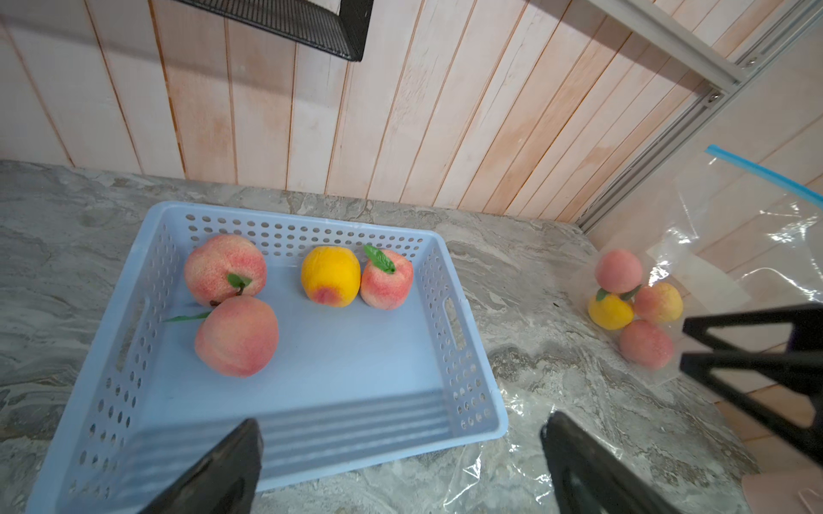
Would the hand remain short of the pink peach at pixel 384,288 following a 40 cm forward move along its axis? True or false? false
Would the hand remain short of the yellow fruit at pixel 330,275 following a 39 cm forward move along its axis? True or false? false
Would the hand remain short of the basket at pixel 375,386 following a 10 cm forward move along its axis? True or false? true
Would the hand remain short of the orange-red peach at pixel 235,339 following a 20 cm forward move along its axis? True or false? false
